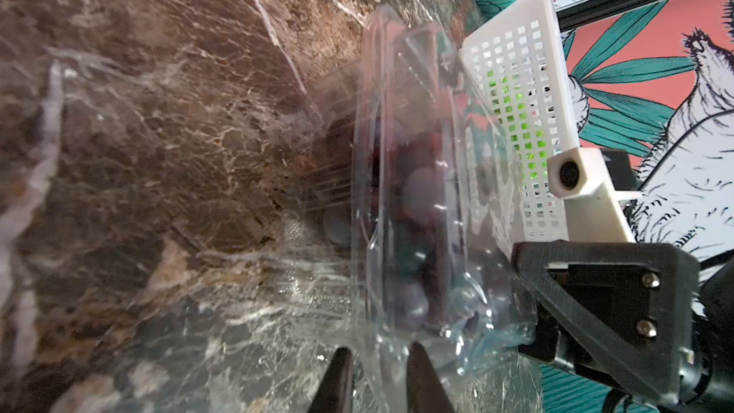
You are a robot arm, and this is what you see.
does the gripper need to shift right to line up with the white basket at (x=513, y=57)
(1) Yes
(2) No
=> (1)
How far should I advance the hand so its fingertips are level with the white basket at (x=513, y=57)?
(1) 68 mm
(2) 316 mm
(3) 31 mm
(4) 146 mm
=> (2)
